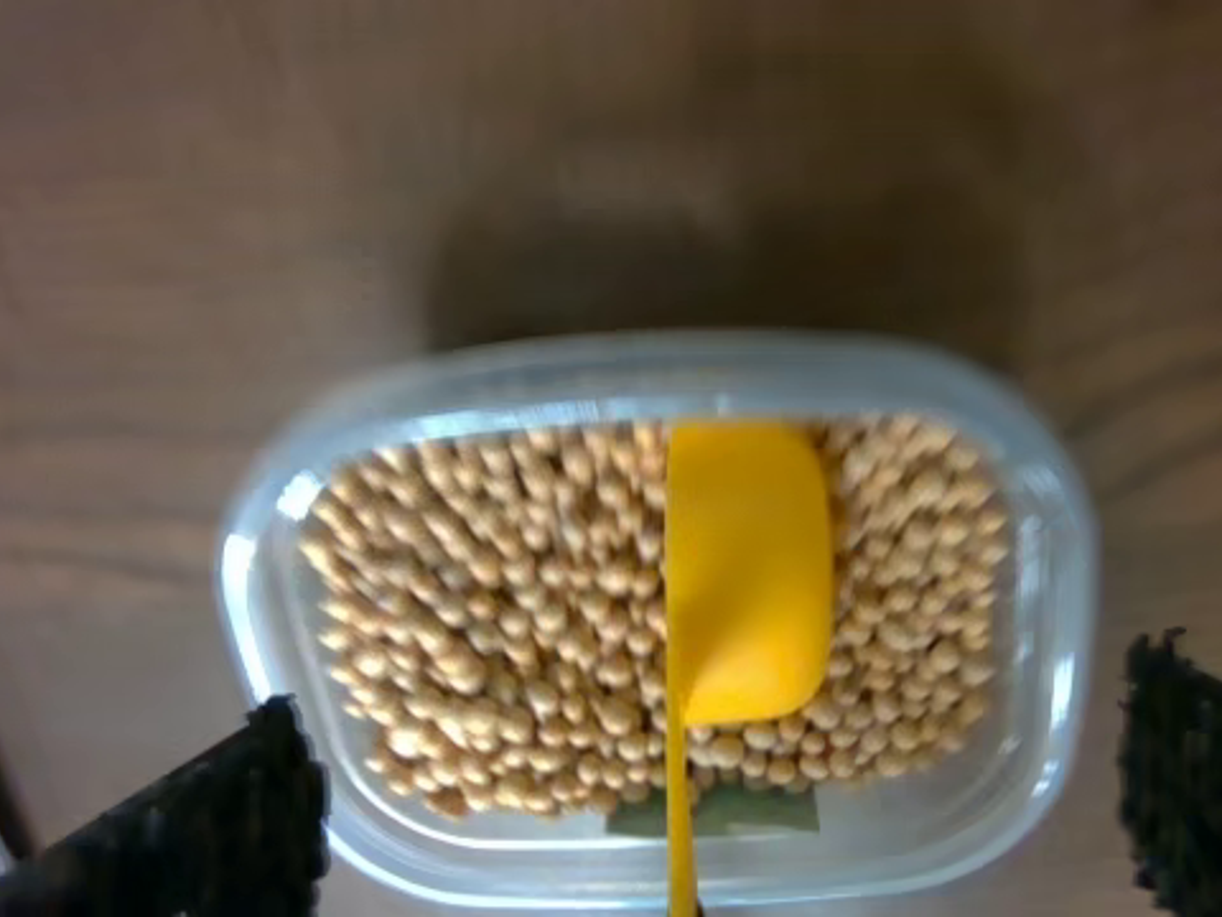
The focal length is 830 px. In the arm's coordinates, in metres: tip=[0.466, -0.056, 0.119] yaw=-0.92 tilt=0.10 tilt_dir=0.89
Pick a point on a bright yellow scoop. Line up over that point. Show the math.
Bright yellow scoop: at (749, 574)
Going straight down, the gripper lands at: (699, 546)
Offset right in the picture: about 0.009 m
Offset up in the picture: about -0.005 m
Picture right, in the arm's axes = (cos(yaw), sin(yaw)) = (cos(-0.92), sin(-0.92)) = (0.606, -0.796)
Picture up, in the arm's axes = (-sin(yaw), cos(yaw)) = (0.796, 0.606)
Move = offset right * picture right + offset up * picture up = 0.009 * (0.606, -0.796) + (-0.005) * (0.796, 0.606) = (0.001, -0.010) m
New position = tip + move = (0.466, -0.056) + (0.001, -0.010) = (0.467, -0.066) m
Distance to move = sqrt(0.001^2 + (-0.010)^2) = 0.010 m
Already lined up (within 0.02 m)? 0.010 < 0.02, so yes
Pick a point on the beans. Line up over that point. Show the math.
Beans: at (469, 612)
Going straight down, the gripper lands at: (699, 546)
Offset right in the picture: about -0.047 m
Offset up in the picture: about -0.022 m
Picture right, in the arm's axes = (cos(yaw), sin(yaw)) = (cos(-0.92), sin(-0.92)) = (0.606, -0.796)
Picture up, in the arm's axes = (-sin(yaw), cos(yaw)) = (0.796, 0.606)
Move = offset right * picture right + offset up * picture up = -0.047 * (0.606, -0.796) + (-0.022) * (0.796, 0.606) = (-0.046, 0.024) m
New position = tip + move = (0.466, -0.056) + (-0.046, 0.024) = (0.420, -0.032) m
Distance to move = sqrt((-0.046)^2 + 0.024^2) = 0.052 m
Already lined up (within 0.02 m)? 0.052 >= 0.02, so no
